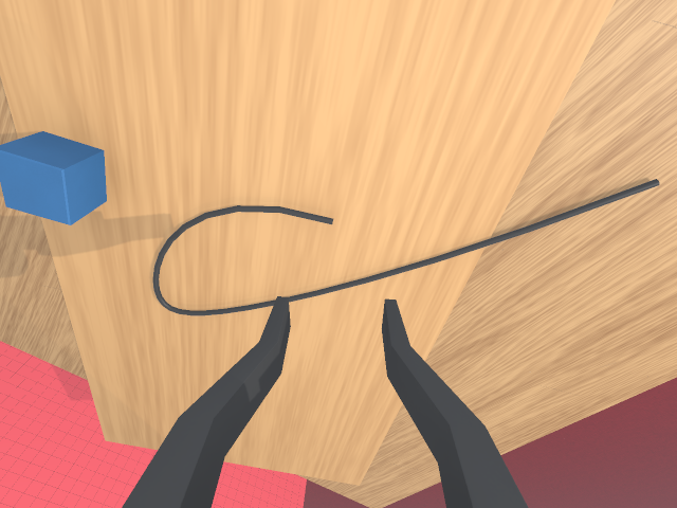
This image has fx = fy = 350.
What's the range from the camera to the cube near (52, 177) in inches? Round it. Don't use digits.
Eight inches.
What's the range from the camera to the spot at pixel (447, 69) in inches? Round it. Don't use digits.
Seven inches.
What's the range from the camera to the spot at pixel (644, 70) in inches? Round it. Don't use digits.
Seven inches.
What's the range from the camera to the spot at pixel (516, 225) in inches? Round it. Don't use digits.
Nine inches.
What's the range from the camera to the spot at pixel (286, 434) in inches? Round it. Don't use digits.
Fifteen inches.
